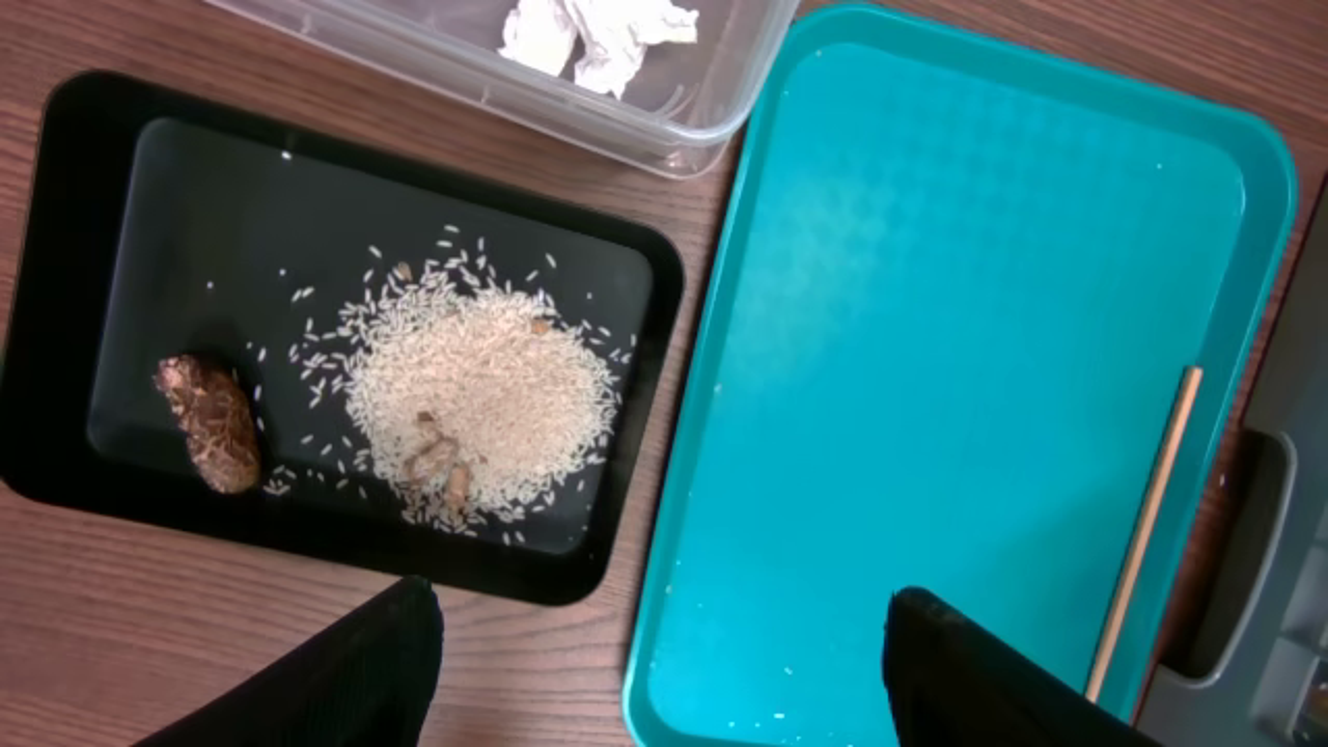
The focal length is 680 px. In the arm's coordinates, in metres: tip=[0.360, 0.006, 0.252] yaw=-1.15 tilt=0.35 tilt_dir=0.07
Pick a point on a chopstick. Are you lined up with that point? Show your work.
Chopstick: pixel (1192, 380)
Going straight down, the gripper lands at: (601, 379)
Error right in the image ≈ 0.339 m
Error up in the image ≈ -0.002 m
Image right, in the arm's axes = (cos(yaw), sin(yaw)) = (cos(-1.15), sin(-1.15)) = (0.408, -0.913)
Image up, in the arm's axes = (-sin(yaw), cos(yaw)) = (0.913, 0.408)
Move = error right × image right + error up × image up = 0.339 × (0.408, -0.913) + (-0.002) × (0.913, 0.408) = (0.136, -0.310) m
New position = tip + move = (0.360, 0.006) + (0.136, -0.310) = (0.496, -0.304) m
Distance to move = √(0.136² + (-0.310)²) = 0.339 m
Lined up (within 0.02 m)? 0.339 ≥ 0.02, so no
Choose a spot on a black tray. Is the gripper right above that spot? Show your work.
Black tray: pixel (196, 196)
Going straight down, the gripper lands at: (601, 379)
Error right in the image ≈ -0.189 m
Error up in the image ≈ 0.087 m
Image right, in the arm's axes = (cos(yaw), sin(yaw)) = (cos(-1.15), sin(-1.15)) = (0.408, -0.913)
Image up, in the arm's axes = (-sin(yaw), cos(yaw)) = (0.913, 0.408)
Move = error right × image right + error up × image up = -0.189 × (0.408, -0.913) + 0.087 × (0.913, 0.408) = (0.002, 0.208) m
New position = tip + move = (0.360, 0.006) + (0.002, 0.208) = (0.362, 0.214) m
Distance to move = √(0.002² + 0.208²) = 0.208 m
Lined up (within 0.02 m)? 0.208 ≥ 0.02, so no
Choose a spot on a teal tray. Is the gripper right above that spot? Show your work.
Teal tray: pixel (1007, 227)
Going straight down, the gripper lands at: (601, 379)
Error right in the image ≈ 0.218 m
Error up in the image ≈ 0.082 m
Image right, in the arm's axes = (cos(yaw), sin(yaw)) = (cos(-1.15), sin(-1.15)) = (0.408, -0.913)
Image up, in the arm's axes = (-sin(yaw), cos(yaw)) = (0.913, 0.408)
Move = error right × image right + error up × image up = 0.218 × (0.408, -0.913) + 0.082 × (0.913, 0.408) = (0.164, -0.166) m
New position = tip + move = (0.360, 0.006) + (0.164, -0.166) = (0.524, -0.160) m
Distance to move = √(0.164² + (-0.166)²) = 0.233 m
Lined up (within 0.02 m)? 0.233 ≥ 0.02, so no
